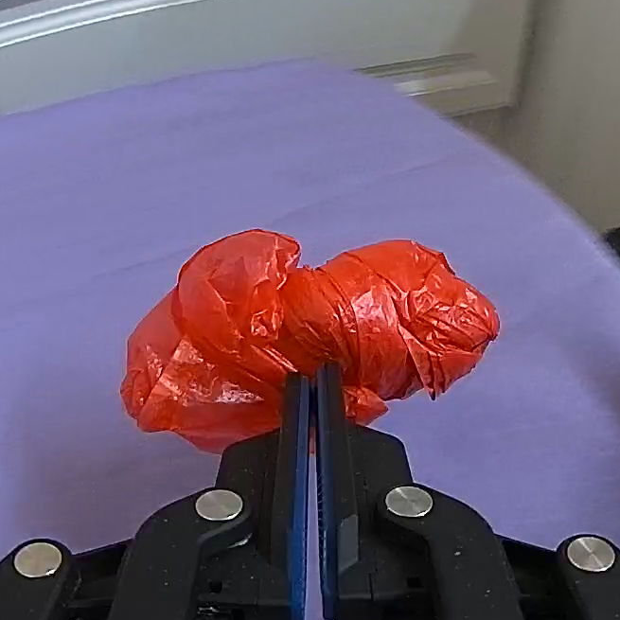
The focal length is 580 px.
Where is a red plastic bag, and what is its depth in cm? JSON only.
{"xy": [389, 311], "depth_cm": 12.5}
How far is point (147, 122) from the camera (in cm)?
35.0
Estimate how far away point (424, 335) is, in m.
0.128
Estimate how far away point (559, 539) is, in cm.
15.2
